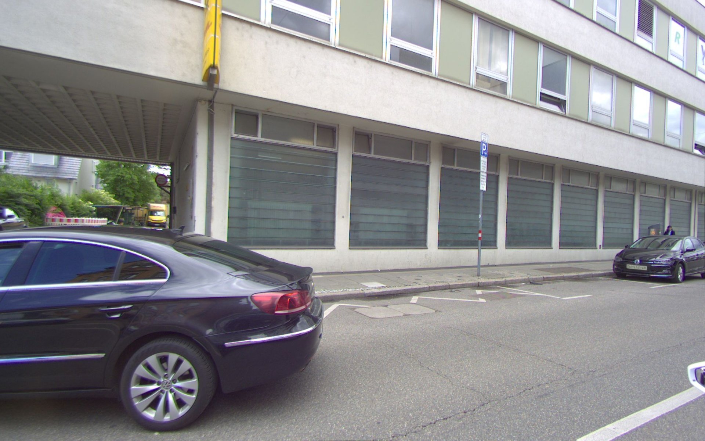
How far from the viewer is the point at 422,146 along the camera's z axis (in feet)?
39.8

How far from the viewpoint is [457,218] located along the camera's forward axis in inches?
503

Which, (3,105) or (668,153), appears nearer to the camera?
(3,105)

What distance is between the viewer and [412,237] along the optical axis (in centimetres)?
1195

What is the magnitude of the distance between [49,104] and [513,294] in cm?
1270

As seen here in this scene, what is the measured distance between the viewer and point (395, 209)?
11.7 metres

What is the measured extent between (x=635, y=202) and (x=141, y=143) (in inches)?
929

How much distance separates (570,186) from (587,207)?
59.7 inches

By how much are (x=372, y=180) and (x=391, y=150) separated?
339cm

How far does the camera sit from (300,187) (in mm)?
9825

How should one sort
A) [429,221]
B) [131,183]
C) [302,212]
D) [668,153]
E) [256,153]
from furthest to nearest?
[131,183] → [668,153] → [429,221] → [302,212] → [256,153]

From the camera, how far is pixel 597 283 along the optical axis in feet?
33.0

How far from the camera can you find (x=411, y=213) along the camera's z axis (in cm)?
1175

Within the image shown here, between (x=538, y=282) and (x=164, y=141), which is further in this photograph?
(x=164, y=141)

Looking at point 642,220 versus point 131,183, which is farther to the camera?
point 131,183

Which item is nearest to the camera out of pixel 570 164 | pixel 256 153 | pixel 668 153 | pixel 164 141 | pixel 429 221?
pixel 256 153

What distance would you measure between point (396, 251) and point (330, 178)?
3.07 metres

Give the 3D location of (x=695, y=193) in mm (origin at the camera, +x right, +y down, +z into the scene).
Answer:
(21185, -1795, 22529)

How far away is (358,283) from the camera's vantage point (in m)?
8.26

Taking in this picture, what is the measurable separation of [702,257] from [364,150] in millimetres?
12453

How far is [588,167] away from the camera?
16.5 m

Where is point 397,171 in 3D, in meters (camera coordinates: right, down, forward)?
(1.32, -1.57, 11.42)

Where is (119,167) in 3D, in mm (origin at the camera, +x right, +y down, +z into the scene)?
(-25187, -5763, 38635)
